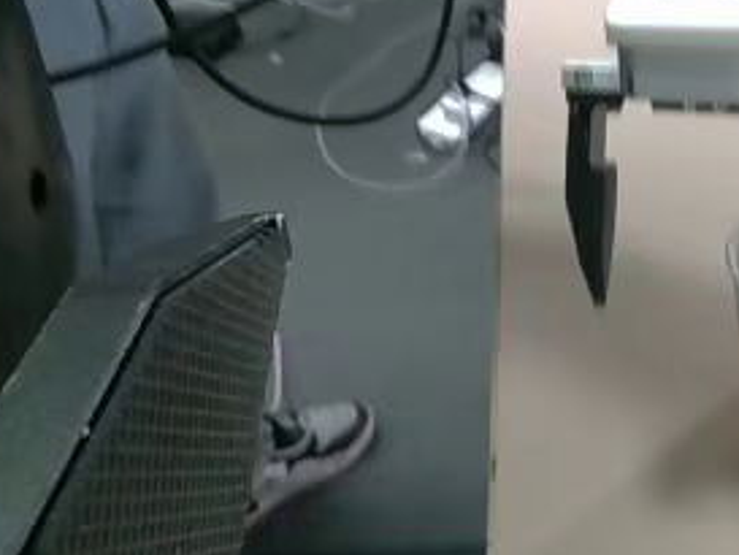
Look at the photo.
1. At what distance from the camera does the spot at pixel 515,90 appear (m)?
Relative to the camera, the spot at pixel 515,90 sits at a depth of 0.595 m.
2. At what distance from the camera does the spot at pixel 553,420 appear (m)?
Relative to the camera, the spot at pixel 553,420 sits at a depth of 0.430 m.
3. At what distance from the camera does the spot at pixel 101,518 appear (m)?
Relative to the camera, the spot at pixel 101,518 sits at a depth of 0.071 m.
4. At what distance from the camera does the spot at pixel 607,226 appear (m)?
Relative to the camera, the spot at pixel 607,226 sits at a depth of 0.373 m.
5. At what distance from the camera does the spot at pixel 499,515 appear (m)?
Relative to the camera, the spot at pixel 499,515 sits at a depth of 0.407 m.
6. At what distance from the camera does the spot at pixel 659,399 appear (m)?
Relative to the camera, the spot at pixel 659,399 sits at a depth of 0.422 m.
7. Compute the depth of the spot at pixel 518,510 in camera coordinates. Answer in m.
The spot at pixel 518,510 has a depth from the camera of 0.405 m.
